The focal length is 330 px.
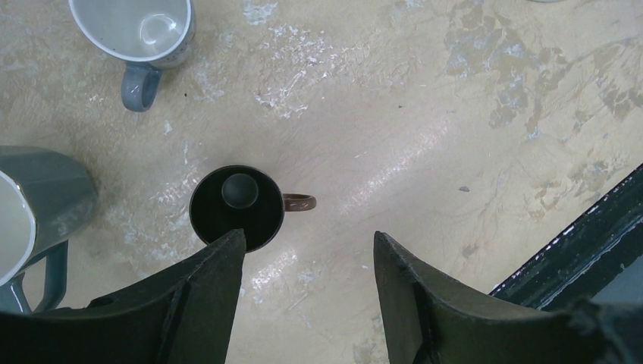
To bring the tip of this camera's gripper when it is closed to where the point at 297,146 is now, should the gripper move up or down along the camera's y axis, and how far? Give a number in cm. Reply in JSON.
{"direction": "up", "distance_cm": 6.2}

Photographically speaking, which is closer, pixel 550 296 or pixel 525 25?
pixel 525 25

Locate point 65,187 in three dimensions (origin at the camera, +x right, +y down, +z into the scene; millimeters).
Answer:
(-181, 2, 223)

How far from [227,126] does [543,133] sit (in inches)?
14.51

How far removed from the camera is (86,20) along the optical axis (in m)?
0.197

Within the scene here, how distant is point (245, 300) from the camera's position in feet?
1.109

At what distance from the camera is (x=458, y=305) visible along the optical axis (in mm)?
69

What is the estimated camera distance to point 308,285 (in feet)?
1.157

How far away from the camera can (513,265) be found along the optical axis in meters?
0.416

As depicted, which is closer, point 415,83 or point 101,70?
point 101,70

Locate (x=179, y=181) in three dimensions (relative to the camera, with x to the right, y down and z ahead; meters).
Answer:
(-0.138, -0.003, 0.305)

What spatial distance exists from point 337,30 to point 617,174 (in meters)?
0.422

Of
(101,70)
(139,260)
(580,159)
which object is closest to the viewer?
(101,70)

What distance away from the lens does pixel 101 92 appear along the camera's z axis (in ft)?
0.914

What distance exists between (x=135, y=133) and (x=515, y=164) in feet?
1.355

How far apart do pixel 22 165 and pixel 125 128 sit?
100 mm

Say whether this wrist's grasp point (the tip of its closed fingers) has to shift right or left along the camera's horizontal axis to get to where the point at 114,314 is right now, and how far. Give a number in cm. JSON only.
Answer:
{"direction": "left", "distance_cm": 3.1}

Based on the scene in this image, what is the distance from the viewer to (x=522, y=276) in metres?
0.420

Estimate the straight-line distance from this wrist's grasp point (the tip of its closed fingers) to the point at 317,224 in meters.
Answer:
0.196

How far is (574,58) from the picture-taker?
388 millimetres

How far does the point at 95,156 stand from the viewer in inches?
11.22

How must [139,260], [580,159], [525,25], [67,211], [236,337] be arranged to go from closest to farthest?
[67,211] < [139,260] < [236,337] < [525,25] < [580,159]

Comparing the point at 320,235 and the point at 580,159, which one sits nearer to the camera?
the point at 320,235

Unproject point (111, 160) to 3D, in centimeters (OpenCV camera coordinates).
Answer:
(-19.2, -2.2, 28.8)

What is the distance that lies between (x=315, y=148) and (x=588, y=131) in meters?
0.354

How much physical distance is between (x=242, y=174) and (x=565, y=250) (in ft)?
1.427

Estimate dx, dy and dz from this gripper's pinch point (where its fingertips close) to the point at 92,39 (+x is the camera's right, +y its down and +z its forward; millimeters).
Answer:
(-136, -113, 50)
